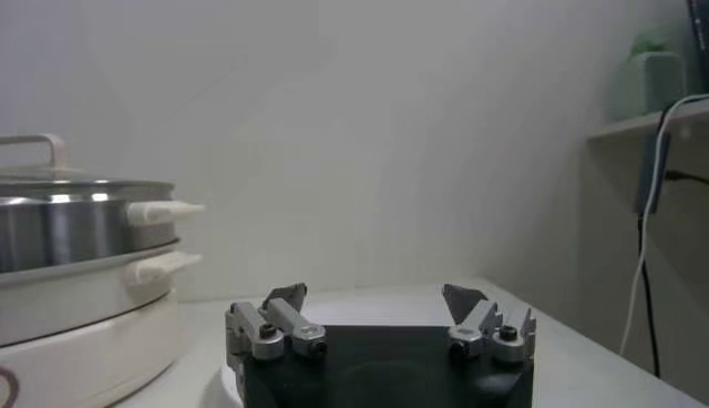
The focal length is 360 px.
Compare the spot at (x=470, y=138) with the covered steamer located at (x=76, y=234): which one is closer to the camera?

covered steamer located at (x=76, y=234)

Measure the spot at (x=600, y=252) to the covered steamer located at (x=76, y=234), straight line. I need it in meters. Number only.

0.942

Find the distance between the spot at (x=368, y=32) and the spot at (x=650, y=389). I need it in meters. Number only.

0.702

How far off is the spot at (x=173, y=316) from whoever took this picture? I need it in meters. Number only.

0.443

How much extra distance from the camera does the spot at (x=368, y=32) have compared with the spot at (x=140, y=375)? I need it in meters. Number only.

0.358

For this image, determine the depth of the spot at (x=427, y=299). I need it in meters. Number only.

0.637

